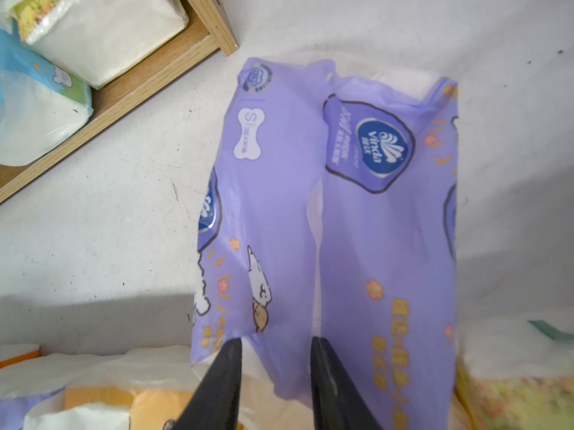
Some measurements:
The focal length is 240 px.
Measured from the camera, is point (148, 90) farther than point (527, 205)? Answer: Yep.
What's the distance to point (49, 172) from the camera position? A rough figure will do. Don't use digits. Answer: Two hundred twenty-one millimetres.
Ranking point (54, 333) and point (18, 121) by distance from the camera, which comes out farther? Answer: Point (54, 333).
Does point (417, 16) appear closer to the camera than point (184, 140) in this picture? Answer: Yep.
